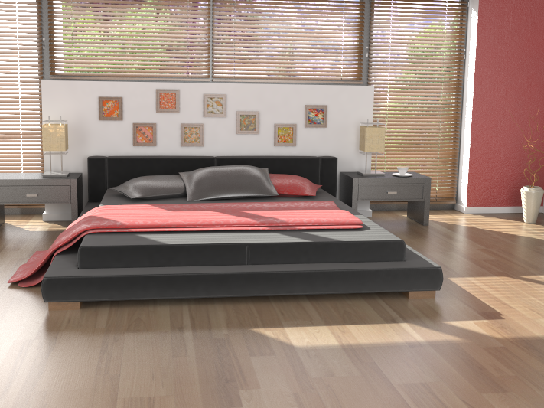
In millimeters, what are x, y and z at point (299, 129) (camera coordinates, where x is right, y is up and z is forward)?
(246, 666, 6072)

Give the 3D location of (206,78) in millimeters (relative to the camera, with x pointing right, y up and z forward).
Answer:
(-601, 1146, 6159)

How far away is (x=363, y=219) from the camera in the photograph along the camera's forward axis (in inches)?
180

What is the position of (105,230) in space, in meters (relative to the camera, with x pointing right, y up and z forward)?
(-0.98, -0.15, 3.97)

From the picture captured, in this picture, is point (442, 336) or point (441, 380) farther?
point (442, 336)

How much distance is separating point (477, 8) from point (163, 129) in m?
3.11

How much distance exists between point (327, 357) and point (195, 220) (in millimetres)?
1445

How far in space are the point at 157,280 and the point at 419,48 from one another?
4.00 metres

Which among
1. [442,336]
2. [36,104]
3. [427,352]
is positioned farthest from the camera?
[36,104]

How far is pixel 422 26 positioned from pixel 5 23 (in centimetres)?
377

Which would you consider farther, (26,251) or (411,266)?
(26,251)

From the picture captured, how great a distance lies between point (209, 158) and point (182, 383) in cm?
327

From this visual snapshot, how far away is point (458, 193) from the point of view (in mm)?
6732

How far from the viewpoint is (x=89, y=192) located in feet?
18.6

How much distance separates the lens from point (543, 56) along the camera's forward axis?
644 cm

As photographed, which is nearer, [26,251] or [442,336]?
[442,336]

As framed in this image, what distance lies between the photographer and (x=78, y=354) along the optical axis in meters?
2.98

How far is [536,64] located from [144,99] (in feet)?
12.1

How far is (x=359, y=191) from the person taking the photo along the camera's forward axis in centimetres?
580

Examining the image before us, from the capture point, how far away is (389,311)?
3657 millimetres

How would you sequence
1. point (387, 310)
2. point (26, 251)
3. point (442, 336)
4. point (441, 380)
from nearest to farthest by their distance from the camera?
point (441, 380)
point (442, 336)
point (387, 310)
point (26, 251)

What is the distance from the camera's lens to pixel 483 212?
6.60 metres

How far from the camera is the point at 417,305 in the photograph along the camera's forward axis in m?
3.76
